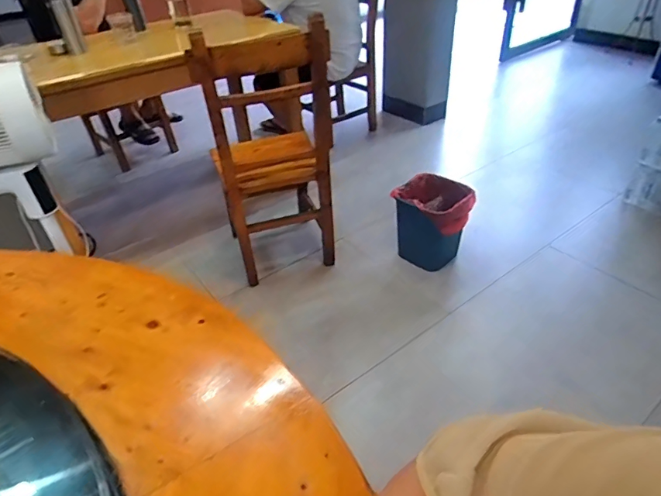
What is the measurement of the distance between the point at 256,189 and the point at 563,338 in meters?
1.160

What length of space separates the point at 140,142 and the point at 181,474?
225.0 cm

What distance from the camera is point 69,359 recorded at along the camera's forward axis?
0.548 meters

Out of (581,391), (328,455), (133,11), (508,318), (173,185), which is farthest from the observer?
(173,185)

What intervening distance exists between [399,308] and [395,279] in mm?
112

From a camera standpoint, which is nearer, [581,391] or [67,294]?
[67,294]

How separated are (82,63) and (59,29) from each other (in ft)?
0.410

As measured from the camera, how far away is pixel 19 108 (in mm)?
1122

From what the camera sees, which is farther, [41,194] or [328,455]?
[41,194]

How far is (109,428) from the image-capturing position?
1.549 feet

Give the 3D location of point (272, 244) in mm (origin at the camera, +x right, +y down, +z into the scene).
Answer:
(-236, -14, 1810)

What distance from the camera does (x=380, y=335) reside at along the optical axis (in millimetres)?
1592

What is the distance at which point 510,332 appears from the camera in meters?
1.547

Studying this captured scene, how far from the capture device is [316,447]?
1.468ft

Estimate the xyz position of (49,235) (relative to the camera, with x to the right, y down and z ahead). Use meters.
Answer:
(-0.866, -0.037, 1.372)

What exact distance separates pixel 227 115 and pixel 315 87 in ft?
3.747

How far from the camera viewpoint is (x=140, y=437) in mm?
464

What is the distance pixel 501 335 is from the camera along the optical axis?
1537mm

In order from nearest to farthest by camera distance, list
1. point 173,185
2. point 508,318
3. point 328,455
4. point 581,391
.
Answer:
point 328,455, point 581,391, point 508,318, point 173,185

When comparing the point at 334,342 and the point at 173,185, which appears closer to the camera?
the point at 334,342

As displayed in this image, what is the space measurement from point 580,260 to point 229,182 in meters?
1.319

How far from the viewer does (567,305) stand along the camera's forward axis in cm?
158.1

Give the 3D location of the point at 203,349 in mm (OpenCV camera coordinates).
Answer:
(-158, 126, 554)
